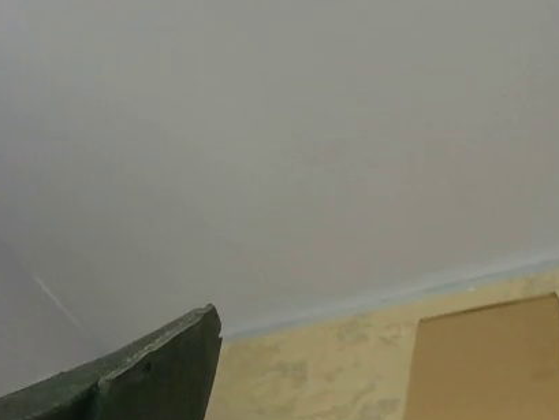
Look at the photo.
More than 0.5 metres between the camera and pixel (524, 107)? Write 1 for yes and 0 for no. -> 1
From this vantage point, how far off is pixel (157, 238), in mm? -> Roughly 1003 millimetres from the viewpoint.
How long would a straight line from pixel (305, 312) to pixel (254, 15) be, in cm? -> Close to 49.0 centimetres.
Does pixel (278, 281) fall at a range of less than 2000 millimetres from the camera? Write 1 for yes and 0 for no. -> 1
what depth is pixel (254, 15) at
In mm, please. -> 732 millimetres or so.
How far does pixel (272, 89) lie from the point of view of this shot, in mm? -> Around 786 millimetres.
